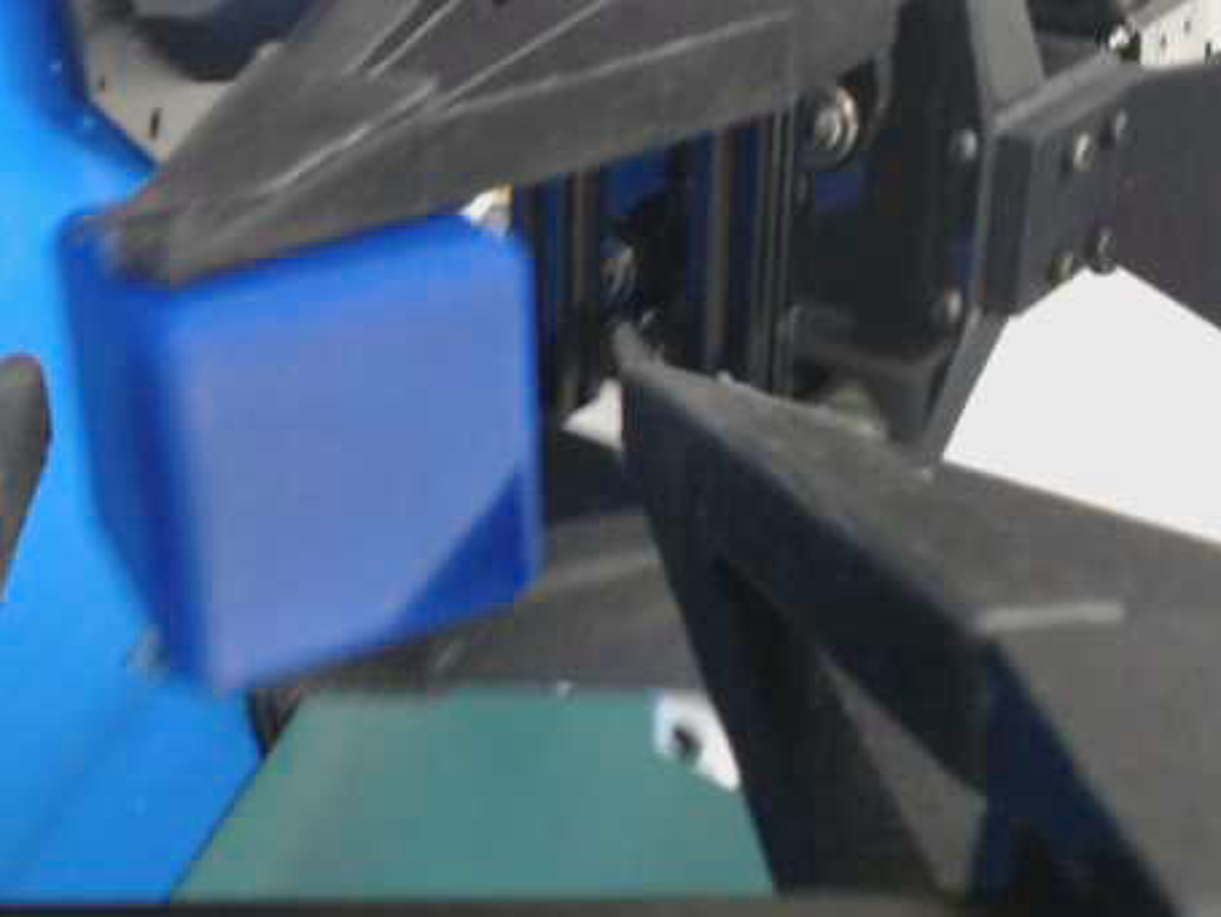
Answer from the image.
What's the range from the camera to the blue block seen at (316, 423) (centimetres)? Leave out the unit. 16.5
Grasp planning: width of the blue block seen at (316, 423) (centimetres)? Leave out the unit. 4.5
